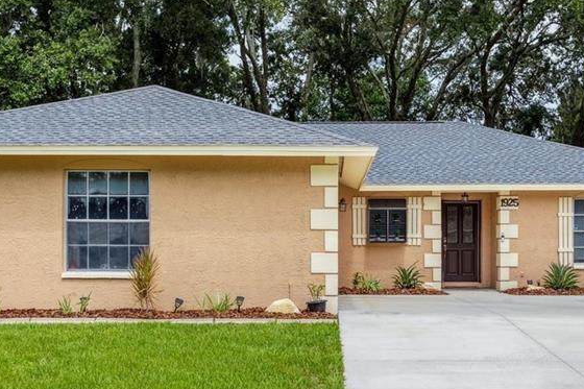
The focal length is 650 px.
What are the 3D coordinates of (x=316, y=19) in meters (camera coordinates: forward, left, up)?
(27.98, -1.03, 7.27)

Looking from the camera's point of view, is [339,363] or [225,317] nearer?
[339,363]

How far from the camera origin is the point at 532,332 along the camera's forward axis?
28.6 ft

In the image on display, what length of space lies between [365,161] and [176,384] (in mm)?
6331

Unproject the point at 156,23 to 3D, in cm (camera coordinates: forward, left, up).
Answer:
(2481, 500, 629)

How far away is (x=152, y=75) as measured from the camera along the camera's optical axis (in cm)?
2633

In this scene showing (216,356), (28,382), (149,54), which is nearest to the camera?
(28,382)

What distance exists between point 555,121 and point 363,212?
795 inches

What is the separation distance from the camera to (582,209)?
51.0ft

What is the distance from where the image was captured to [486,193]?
15.9 m

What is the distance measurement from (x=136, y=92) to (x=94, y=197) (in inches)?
129

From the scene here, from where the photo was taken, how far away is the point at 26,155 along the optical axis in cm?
1039

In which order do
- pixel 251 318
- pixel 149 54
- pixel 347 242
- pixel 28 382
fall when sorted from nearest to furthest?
pixel 28 382, pixel 251 318, pixel 347 242, pixel 149 54

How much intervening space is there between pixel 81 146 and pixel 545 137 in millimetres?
27131

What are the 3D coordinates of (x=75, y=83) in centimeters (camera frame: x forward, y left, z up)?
(2181, 710, 359)

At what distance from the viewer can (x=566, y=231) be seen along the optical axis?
608 inches

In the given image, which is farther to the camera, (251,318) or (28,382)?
(251,318)

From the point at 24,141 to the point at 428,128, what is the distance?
12.5 m

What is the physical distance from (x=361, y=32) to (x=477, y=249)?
14678mm

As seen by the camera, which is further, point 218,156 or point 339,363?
point 218,156

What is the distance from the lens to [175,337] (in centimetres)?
798

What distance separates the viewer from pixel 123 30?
82.0 feet

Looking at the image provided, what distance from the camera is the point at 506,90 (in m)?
31.4
